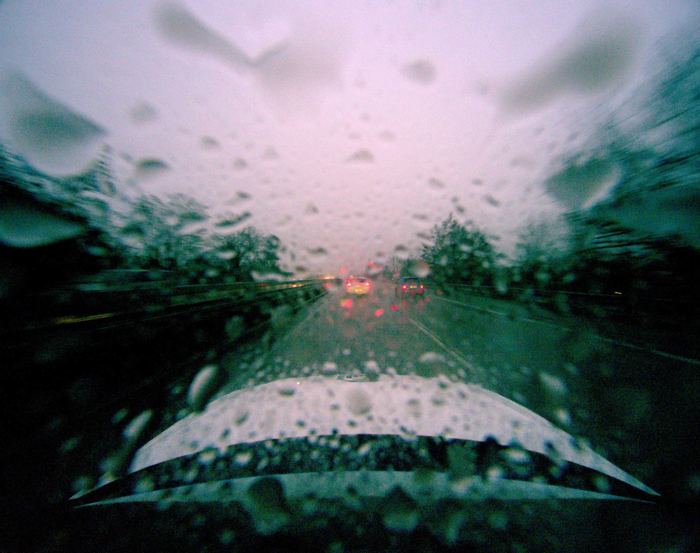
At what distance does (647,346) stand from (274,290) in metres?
12.2

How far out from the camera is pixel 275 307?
38.0 ft

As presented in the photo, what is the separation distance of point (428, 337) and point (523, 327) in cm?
312

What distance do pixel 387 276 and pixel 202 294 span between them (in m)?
12.5

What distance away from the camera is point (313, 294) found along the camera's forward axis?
67.4 feet

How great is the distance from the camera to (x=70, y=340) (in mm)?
3305

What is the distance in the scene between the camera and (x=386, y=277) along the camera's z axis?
17735 millimetres

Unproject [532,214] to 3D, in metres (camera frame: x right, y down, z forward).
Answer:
(16.56, -5.57, 24.41)

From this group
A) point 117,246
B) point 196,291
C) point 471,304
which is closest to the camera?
point 196,291

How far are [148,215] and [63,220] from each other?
28.0 ft

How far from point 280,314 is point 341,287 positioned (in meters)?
8.70

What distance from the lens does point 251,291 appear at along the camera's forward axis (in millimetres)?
9974

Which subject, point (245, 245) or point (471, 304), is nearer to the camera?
point (471, 304)

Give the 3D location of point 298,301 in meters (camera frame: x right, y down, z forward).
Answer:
(-3.18, 1.47, 14.69)

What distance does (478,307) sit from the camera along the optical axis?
12706 millimetres

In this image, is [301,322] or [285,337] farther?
[301,322]

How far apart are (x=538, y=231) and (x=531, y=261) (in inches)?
112

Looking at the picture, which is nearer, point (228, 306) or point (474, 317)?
point (228, 306)

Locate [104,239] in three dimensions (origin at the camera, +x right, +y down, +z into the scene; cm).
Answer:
(-1976, -275, 2067)

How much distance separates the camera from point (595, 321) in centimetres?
856

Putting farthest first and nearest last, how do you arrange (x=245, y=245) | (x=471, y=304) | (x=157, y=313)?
(x=245, y=245) > (x=471, y=304) > (x=157, y=313)

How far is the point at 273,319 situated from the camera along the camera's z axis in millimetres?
8942

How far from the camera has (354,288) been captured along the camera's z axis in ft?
60.0
